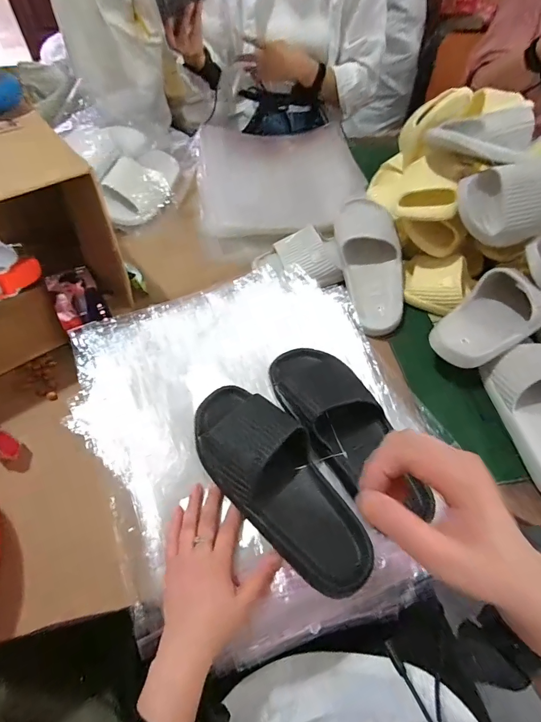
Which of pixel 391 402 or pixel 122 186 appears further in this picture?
pixel 122 186

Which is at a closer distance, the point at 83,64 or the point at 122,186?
the point at 122,186

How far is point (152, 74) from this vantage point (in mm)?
2146

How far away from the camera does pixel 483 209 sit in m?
0.551

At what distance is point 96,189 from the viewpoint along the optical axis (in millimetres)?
464

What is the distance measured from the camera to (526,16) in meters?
1.005

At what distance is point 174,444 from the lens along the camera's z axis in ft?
1.541

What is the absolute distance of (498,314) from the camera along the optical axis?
0.554 m

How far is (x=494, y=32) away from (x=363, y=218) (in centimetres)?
101.1

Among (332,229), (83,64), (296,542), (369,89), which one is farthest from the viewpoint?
(83,64)

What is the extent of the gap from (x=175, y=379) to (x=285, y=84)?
101.5 centimetres

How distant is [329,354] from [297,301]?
4.38 inches

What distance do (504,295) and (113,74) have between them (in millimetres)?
2525

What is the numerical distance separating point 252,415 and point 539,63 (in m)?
1.011

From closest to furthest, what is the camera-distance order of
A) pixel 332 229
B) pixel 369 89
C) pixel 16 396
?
1. pixel 16 396
2. pixel 332 229
3. pixel 369 89

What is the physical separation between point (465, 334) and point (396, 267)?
0.165 metres

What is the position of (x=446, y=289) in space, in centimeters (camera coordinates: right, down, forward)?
(29.8, -12.1, 62.0)

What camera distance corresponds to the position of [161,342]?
531 millimetres

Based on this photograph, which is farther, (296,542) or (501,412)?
(501,412)

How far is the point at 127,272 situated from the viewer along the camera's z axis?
0.606 metres

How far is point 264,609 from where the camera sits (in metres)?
0.408

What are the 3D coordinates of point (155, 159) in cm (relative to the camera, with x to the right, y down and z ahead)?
(-27.1, -47.2, 85.9)

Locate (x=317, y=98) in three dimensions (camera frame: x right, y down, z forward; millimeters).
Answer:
(134, -755, 1054)
